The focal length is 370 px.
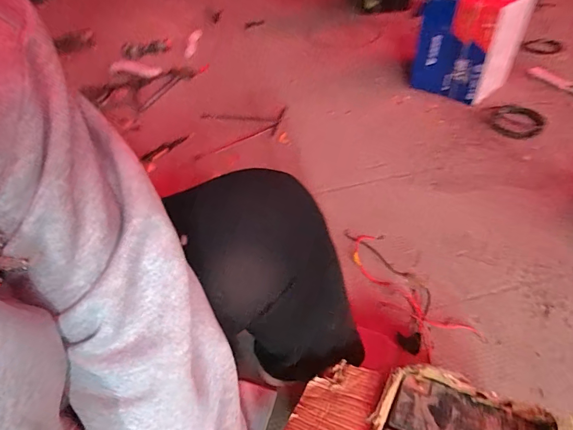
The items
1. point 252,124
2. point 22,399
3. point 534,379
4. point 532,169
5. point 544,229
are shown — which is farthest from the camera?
point 252,124

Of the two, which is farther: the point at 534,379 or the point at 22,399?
the point at 534,379

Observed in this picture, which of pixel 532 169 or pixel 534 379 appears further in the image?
pixel 532 169

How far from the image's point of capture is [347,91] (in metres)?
1.37

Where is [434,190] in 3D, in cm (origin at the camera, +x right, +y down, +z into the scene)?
(39.2, -6.4, 99.3)

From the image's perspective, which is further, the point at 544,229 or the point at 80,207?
the point at 544,229

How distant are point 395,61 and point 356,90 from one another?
0.24 metres

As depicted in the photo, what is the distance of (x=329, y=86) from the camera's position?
1405 mm

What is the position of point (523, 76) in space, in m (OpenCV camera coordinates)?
(0.823, -0.482, 1.302)

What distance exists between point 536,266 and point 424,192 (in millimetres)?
306

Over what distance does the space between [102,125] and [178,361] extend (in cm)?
16.7

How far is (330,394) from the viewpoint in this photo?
1.602 feet

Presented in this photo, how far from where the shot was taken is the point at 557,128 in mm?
1162

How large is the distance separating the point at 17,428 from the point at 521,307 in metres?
0.82

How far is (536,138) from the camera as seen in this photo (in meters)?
1.10

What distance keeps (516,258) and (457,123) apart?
51.3cm

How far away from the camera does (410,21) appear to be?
1608mm

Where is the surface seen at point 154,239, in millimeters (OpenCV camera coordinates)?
(-89, 16, 253)

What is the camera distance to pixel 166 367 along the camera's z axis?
254 mm

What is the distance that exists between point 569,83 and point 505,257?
2.671 feet

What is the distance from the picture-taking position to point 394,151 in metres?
1.13

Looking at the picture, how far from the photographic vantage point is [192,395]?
0.869 feet

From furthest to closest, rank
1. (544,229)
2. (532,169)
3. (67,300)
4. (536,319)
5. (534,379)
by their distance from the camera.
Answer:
1. (532,169)
2. (544,229)
3. (536,319)
4. (534,379)
5. (67,300)
